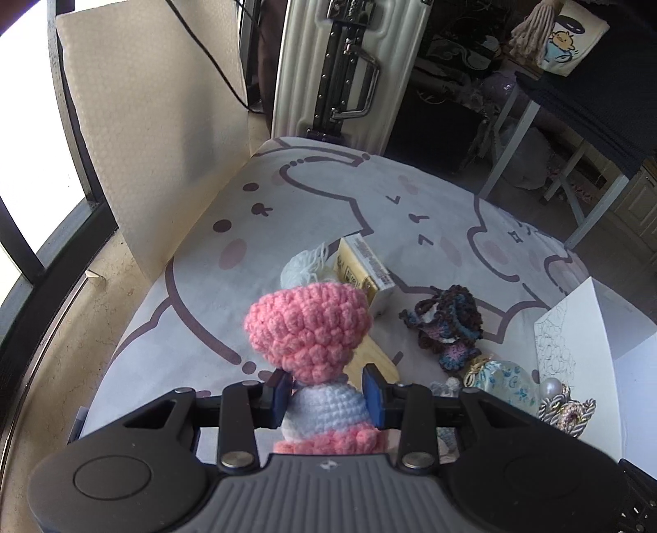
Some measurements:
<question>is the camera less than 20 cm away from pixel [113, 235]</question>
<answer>No.</answer>
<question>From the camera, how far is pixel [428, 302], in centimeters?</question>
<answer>29.7 cm.</answer>
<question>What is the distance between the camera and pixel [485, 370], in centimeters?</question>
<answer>27.5 cm.</answer>
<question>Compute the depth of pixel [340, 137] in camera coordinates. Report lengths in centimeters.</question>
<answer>52.0 cm.</answer>
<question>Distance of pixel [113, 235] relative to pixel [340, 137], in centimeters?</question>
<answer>43.5 cm.</answer>
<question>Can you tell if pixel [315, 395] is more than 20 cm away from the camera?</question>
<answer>No.</answer>
